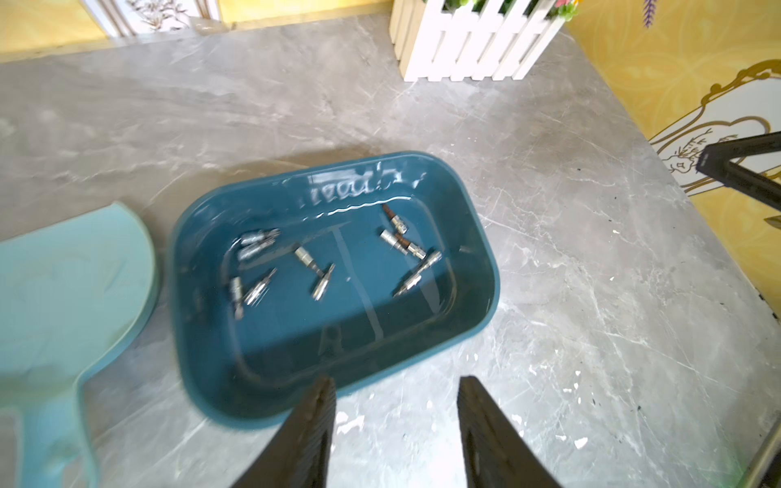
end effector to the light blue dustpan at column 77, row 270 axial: 12.9 centimeters
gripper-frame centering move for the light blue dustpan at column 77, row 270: left by 26.4 centimeters and down by 3.8 centimeters
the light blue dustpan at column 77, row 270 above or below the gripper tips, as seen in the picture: above
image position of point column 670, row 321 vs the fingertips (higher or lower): higher
